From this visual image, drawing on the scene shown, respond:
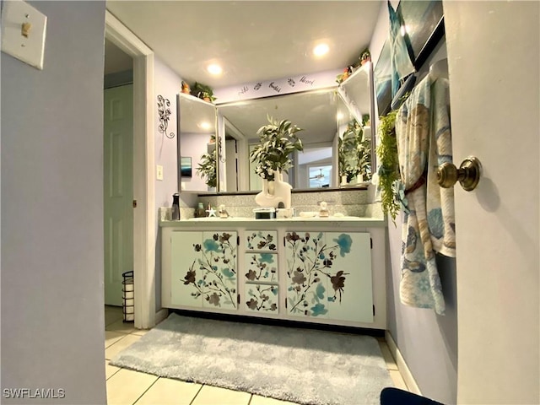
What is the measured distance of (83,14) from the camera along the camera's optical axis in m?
0.49

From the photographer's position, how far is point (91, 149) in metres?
0.50

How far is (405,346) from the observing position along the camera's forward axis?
107cm

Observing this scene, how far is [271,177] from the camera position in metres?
1.96

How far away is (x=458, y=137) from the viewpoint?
437 mm

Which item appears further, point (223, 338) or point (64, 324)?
point (223, 338)

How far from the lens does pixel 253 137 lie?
2.11 m

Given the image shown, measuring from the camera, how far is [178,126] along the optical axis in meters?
2.01

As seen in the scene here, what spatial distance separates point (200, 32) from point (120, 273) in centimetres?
221

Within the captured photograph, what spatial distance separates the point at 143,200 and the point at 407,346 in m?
1.92

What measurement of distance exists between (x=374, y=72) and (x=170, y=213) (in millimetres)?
1948

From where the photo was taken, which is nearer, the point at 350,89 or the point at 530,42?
the point at 530,42

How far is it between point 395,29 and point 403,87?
0.32 m

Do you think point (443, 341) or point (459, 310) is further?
point (443, 341)

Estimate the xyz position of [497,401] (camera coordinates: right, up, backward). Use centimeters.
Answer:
(34, -30, -31)

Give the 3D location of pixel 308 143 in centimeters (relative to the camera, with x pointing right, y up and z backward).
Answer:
(36, 56, -199)

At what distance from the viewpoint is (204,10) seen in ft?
4.43

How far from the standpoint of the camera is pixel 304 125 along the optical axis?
200cm

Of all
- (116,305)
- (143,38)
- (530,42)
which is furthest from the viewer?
(116,305)

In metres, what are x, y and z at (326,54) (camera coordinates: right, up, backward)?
(0.47, 1.21, -1.73)

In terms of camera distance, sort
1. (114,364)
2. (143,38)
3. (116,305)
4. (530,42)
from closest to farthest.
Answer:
(530,42), (114,364), (143,38), (116,305)

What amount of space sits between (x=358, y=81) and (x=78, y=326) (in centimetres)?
208

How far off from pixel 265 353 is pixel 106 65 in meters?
2.80
